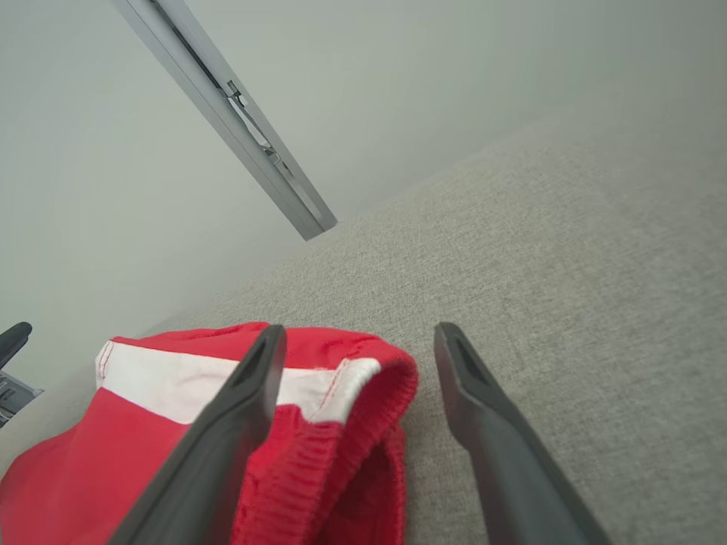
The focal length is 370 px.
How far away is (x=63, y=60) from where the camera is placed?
0.507 metres

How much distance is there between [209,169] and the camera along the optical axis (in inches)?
23.59

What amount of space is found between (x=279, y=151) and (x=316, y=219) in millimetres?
129

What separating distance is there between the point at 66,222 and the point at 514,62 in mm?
770

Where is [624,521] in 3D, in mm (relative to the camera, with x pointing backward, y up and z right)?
(-88, -63, 66)

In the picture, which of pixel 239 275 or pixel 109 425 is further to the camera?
pixel 239 275

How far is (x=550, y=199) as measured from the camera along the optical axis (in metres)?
0.199

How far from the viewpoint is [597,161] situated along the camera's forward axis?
0.205 meters

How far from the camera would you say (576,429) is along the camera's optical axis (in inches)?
4.28

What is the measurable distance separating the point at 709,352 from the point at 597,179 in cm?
11.1

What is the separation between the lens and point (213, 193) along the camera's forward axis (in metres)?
0.622

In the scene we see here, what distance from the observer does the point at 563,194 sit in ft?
0.646

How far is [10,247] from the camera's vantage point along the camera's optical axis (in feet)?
2.263

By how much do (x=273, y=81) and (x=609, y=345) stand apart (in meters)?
0.541

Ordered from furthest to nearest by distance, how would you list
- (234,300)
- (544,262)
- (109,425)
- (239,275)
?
1. (239,275)
2. (234,300)
3. (109,425)
4. (544,262)

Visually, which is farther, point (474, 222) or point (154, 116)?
point (154, 116)

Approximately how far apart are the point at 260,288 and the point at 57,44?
1.603 feet

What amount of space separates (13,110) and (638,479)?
0.807 metres

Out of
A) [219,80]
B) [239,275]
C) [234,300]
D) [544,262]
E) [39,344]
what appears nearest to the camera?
[544,262]

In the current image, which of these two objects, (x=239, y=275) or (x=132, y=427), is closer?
(x=132, y=427)

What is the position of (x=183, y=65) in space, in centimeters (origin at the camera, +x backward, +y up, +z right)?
(-51.7, 28.1, -24.5)

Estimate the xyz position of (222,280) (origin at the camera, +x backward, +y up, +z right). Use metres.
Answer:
(-0.727, -0.017, -0.280)

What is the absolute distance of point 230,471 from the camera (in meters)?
0.065
